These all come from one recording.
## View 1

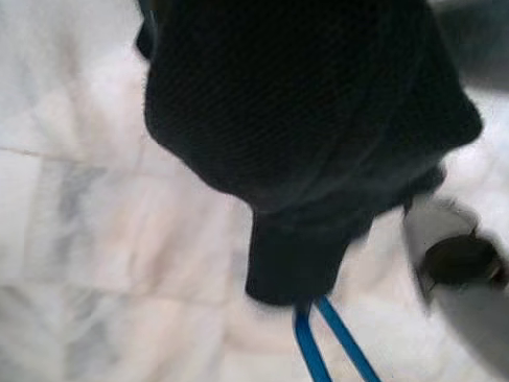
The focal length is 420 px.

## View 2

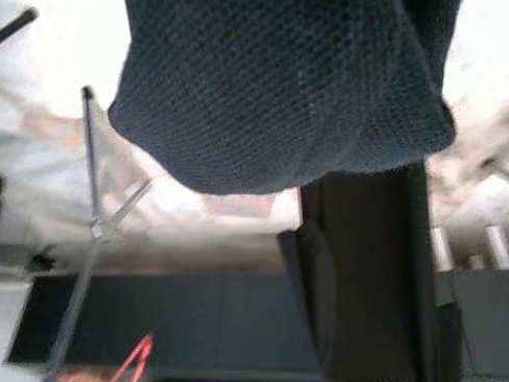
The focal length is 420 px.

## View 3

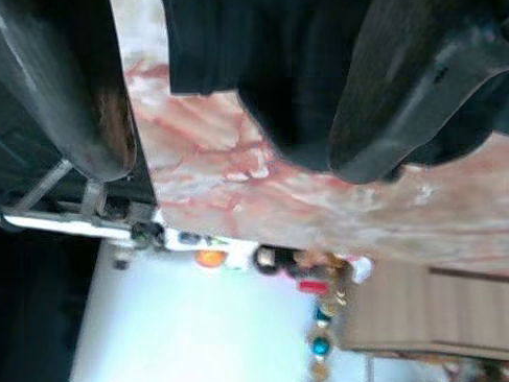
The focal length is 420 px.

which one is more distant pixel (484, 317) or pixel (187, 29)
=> pixel (484, 317)
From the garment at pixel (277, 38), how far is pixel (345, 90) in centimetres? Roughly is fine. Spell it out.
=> fourteen centimetres
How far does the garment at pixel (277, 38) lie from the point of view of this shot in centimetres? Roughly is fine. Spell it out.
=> twenty-two centimetres
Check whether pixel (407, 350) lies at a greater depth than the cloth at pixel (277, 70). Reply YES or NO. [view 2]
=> YES
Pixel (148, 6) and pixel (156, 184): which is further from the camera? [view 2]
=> pixel (156, 184)
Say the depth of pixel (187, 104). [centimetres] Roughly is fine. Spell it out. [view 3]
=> thirty-two centimetres
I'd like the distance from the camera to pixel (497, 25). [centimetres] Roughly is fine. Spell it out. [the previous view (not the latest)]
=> ninety-two centimetres
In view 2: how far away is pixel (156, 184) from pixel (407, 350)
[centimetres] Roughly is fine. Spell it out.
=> ninety-three centimetres
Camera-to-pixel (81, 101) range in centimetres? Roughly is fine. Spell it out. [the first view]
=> seventy-three centimetres
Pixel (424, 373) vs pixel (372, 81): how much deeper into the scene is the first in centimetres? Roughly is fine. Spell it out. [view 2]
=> sixty-three centimetres
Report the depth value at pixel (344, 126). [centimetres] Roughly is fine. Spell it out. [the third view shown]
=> nine centimetres
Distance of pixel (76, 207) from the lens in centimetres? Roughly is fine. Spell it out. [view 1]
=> eighty centimetres
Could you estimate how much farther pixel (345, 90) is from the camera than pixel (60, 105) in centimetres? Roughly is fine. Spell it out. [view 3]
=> three centimetres
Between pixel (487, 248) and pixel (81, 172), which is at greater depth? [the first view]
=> pixel (81, 172)
